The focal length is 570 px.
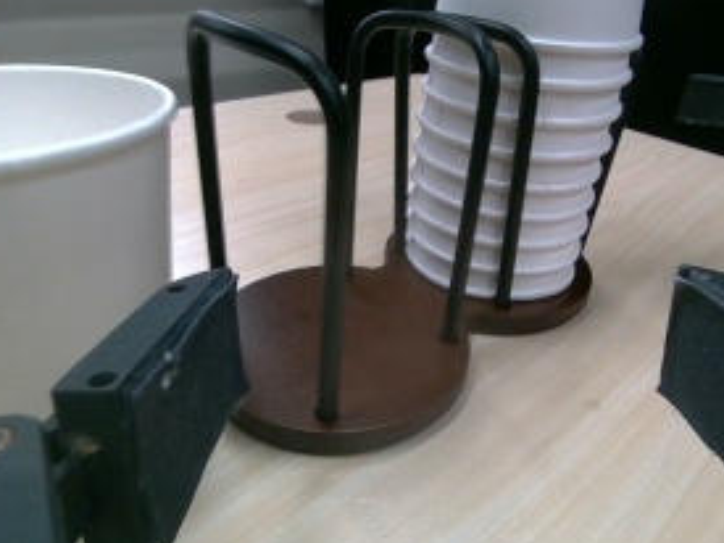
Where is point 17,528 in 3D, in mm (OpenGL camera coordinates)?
(-31, -23, -53)

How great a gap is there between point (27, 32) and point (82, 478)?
151.1 centimetres

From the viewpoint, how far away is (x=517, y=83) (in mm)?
209

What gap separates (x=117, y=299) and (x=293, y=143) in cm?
33.4

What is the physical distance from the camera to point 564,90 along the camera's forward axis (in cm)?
20.9

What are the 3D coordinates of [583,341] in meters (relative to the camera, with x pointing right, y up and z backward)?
(0.102, -0.032, -0.256)

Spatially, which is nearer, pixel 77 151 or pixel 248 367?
pixel 77 151

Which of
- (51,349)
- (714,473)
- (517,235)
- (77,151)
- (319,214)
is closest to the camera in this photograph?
(77,151)

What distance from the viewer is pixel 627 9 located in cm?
20.5

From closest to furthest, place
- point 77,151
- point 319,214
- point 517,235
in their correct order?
point 77,151
point 517,235
point 319,214

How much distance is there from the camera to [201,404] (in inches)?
3.34

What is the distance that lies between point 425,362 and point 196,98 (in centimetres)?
12.4

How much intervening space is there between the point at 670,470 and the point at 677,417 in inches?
1.16

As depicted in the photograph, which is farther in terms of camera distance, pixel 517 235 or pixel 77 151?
pixel 517 235

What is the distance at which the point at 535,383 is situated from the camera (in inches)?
9.09

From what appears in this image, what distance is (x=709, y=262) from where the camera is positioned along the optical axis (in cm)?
32.7

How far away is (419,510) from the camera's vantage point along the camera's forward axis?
0.591 ft

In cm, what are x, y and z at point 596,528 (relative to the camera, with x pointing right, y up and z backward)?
(7.4, -8.1, -17.5)

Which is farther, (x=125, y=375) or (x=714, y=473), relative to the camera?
(x=714, y=473)

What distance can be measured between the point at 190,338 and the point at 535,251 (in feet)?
0.641

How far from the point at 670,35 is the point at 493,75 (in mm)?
690

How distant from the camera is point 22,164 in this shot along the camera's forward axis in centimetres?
12.0

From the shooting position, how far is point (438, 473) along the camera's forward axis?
192 mm
